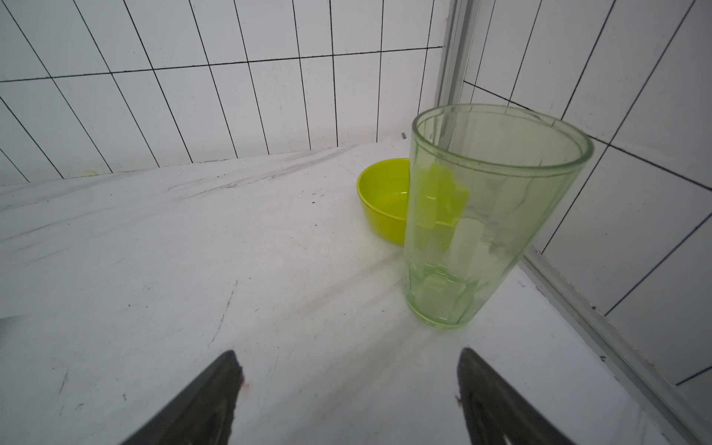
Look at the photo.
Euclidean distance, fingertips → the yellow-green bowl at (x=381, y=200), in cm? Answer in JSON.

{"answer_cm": 22.5}

